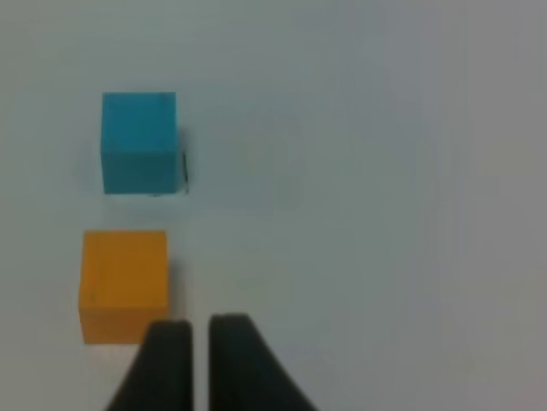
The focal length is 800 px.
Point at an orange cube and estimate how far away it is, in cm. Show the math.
Location: (122, 284)
Edges: (123, 230), (123, 343)
Apparent size = 343 - 230 = 113 px
Physical size ~ 5.4 cm
Distance = focal length * physical size / apparent size = 800 * 5.4 / 113 = 38.2 cm
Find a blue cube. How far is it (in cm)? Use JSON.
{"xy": [139, 142], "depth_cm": 41.7}
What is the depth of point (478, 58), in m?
0.513
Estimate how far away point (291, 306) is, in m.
0.402
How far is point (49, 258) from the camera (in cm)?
41.7
